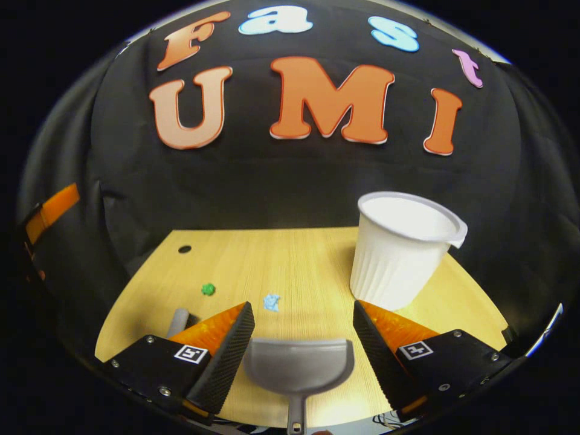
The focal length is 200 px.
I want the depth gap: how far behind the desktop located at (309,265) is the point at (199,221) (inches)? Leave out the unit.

7.3

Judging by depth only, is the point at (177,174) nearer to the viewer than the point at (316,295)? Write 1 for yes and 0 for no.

0

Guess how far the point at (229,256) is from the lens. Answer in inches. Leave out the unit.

23.8

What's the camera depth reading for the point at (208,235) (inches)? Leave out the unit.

28.7

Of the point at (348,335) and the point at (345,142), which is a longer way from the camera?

point at (345,142)

